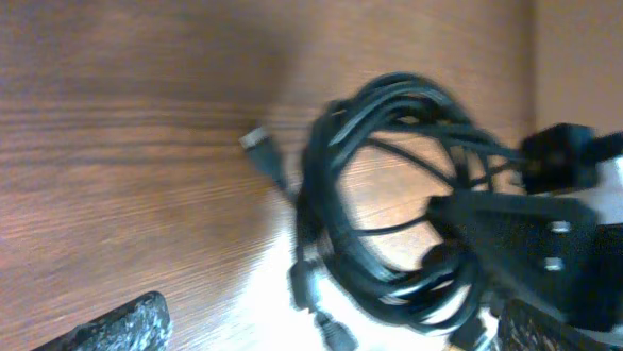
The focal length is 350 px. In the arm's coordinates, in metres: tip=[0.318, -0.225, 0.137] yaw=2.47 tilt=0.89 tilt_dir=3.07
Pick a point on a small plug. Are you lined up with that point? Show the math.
Small plug: pixel (343, 345)
Spot straight below the gripper: (152, 246)
Error right in the image ≈ 0.064 m
Error up in the image ≈ -0.047 m
Image right, in the arm's axes = (cos(yaw), sin(yaw)) = (cos(2.47), sin(2.47)) = (-0.783, 0.622)
Image up, in the arm's axes = (-sin(yaw), cos(yaw)) = (-0.622, -0.783)
Move = error right × image right + error up × image up = 0.064 × (-0.783, 0.622) + (-0.047) × (-0.622, -0.783) = (-0.021, 0.077) m
New position = tip + move = (0.318, -0.225) + (-0.021, 0.077) = (0.297, -0.148) m
Distance to move = √((-0.021)² + 0.077²) = 0.080 m
Lined up (within 0.02 m)? 0.080 ≥ 0.02, so no
